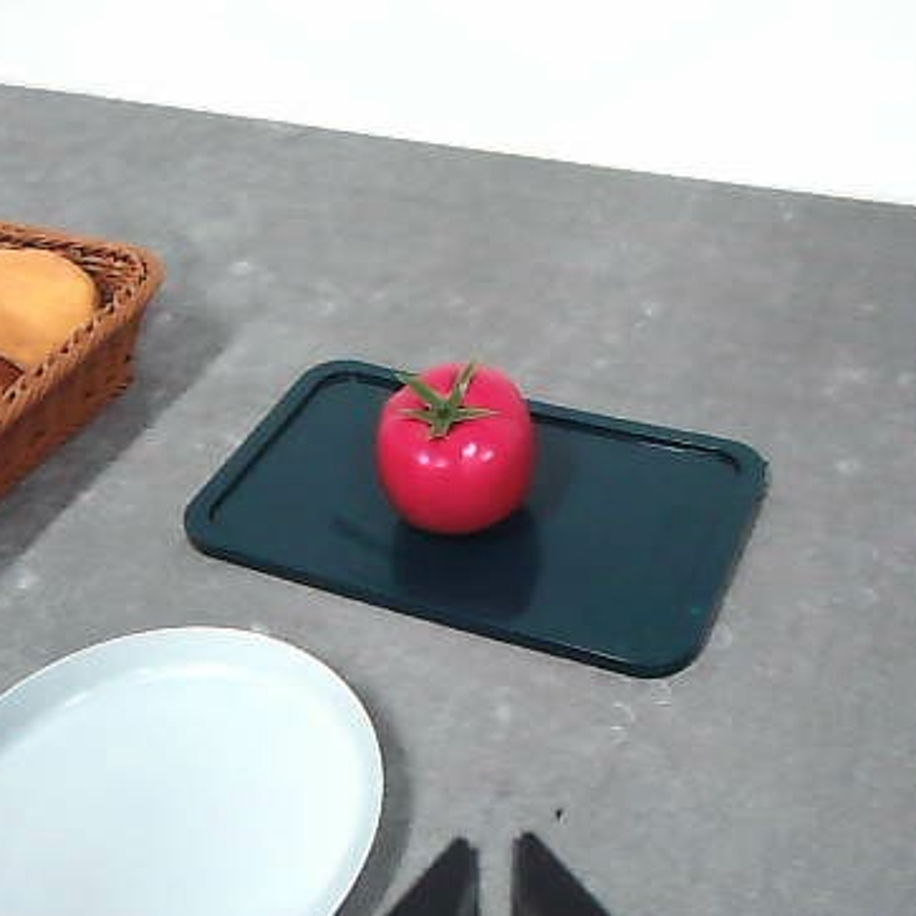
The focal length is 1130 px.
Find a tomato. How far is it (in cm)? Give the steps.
Position in the image: (455, 450)
Endpoints: (456, 364), (456, 533)
Size in the image = 533 − 364 = 169 px
Physical size ≈ 8.1 cm
Distance from the camera = focal length × physical size / size in the image = 1130 × 8.1 / 169 = 54.2 cm
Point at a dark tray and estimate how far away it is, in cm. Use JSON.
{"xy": [659, 571], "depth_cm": 53.3}
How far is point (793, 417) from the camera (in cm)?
61.2
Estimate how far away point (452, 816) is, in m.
0.45
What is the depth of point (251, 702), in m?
0.49
